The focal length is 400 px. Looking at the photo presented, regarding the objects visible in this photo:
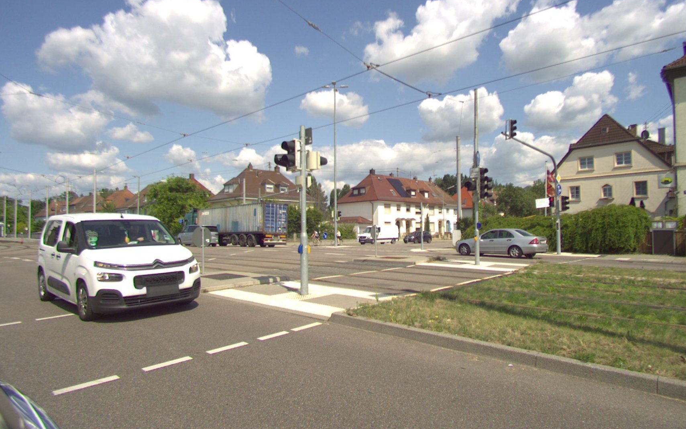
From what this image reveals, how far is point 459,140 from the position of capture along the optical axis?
113 feet

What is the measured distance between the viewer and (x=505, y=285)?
9.18 meters

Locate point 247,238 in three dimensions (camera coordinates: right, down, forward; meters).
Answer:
(-8.24, 2.04, 34.84)

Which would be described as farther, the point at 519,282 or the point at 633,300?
the point at 519,282

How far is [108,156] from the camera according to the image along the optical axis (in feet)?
71.0

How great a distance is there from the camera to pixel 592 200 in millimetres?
40986

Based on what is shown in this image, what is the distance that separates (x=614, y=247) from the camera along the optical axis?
22024mm

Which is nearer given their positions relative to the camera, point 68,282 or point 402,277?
point 68,282

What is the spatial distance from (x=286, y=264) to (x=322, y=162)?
8719 millimetres

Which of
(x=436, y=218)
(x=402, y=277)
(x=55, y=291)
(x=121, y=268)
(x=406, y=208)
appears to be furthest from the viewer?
(x=436, y=218)

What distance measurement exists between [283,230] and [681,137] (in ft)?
89.4

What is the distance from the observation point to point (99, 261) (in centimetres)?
682

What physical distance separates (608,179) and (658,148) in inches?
245

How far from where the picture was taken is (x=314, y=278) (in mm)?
11250

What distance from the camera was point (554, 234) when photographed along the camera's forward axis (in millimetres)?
23245

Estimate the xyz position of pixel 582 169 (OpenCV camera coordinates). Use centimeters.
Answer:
(2543, -468, 4193)

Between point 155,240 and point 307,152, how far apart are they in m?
3.61

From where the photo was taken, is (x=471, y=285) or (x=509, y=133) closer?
(x=471, y=285)

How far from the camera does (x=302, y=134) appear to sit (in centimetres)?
843

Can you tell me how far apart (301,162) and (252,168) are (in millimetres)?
56961

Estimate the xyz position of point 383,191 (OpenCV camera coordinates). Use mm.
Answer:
(6847, -3856, 67090)

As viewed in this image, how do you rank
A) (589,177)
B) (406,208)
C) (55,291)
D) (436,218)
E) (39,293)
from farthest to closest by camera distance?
(436,218) > (406,208) > (589,177) > (39,293) > (55,291)

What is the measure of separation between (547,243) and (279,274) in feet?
41.0
